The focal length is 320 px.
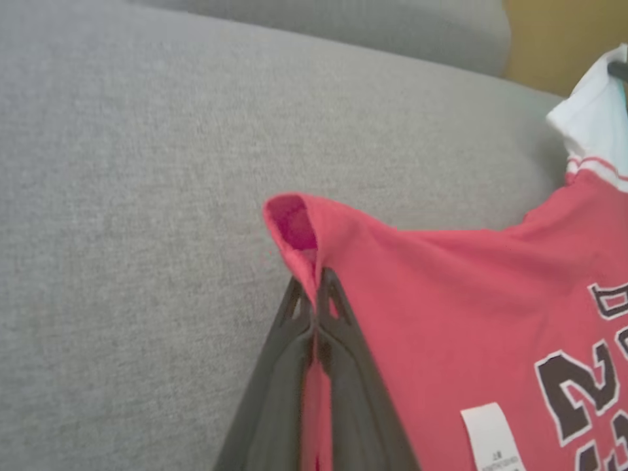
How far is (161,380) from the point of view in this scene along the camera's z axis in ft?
0.351

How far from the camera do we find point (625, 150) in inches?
9.91

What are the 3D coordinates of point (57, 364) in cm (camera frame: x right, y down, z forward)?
(-8.3, 4.2, 9.9)

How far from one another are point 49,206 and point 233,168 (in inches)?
2.92

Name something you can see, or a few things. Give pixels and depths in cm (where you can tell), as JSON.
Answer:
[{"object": "red hem", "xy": [313, 261]}, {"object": "white sleeve", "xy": [601, 118], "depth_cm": 25.5}]

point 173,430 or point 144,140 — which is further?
point 144,140

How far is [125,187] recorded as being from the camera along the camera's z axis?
132 mm

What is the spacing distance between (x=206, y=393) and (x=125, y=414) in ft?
0.084

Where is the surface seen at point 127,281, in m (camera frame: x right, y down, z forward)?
(-0.069, 0.017, 0.116)

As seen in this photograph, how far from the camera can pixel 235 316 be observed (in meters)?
0.125

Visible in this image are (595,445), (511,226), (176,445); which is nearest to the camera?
(176,445)

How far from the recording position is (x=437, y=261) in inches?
6.36

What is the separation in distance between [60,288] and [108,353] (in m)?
0.029

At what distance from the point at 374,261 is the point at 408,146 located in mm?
102

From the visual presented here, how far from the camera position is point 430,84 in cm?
26.5

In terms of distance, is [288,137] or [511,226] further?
[511,226]

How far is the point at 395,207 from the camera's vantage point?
181 mm

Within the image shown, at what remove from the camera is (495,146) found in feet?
0.837
